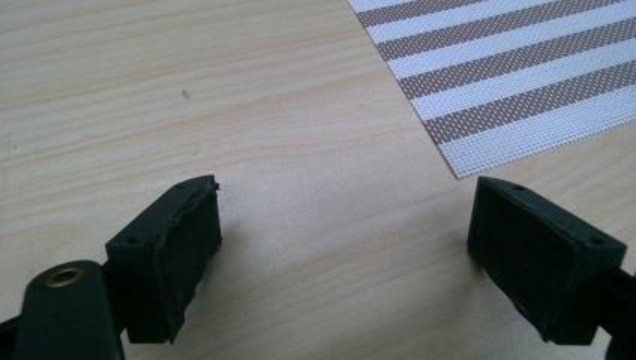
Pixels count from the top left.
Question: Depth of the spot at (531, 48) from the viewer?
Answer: 14.4 cm.

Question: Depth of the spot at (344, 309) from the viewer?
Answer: 9.3 cm.

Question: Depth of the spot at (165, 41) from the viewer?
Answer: 14.6 cm.

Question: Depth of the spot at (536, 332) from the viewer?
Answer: 9.0 cm.

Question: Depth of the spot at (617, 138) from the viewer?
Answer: 12.1 cm.

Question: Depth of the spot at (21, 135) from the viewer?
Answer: 12.2 cm.

